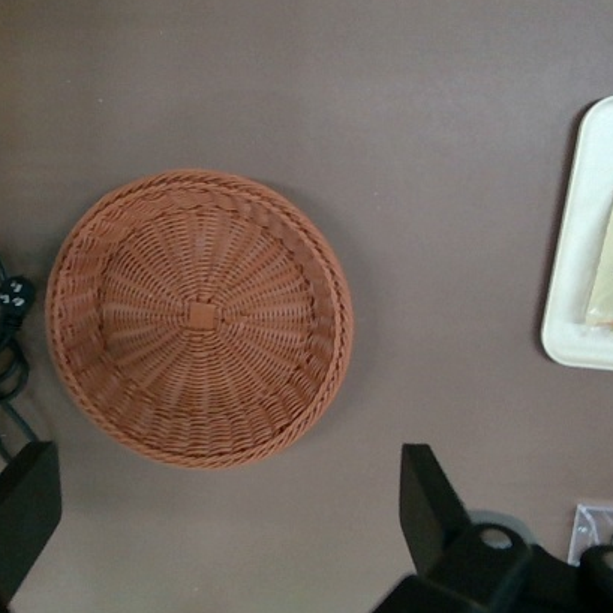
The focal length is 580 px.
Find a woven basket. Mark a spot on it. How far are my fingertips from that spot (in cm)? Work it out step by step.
Where the fingertips would meet: at (235, 450), depth ≈ 16.3 cm
Woven basket: at (203, 324), depth ≈ 58.8 cm
Ahead = object depth - fingertip depth = 58.8 - 16.3 = 42.5 cm
Right of the fingertips ≈ -6.4 cm
Down from the fingertips ≈ 0.8 cm
Total distance = sqrt(ahead^2 + right^2 + down^2) = sqrt(42.5^2 + (-6.4)^2 + 0.8^2) = 43.0 cm
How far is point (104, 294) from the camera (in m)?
0.59
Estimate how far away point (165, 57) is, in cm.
55.7
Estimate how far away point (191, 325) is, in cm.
58.9
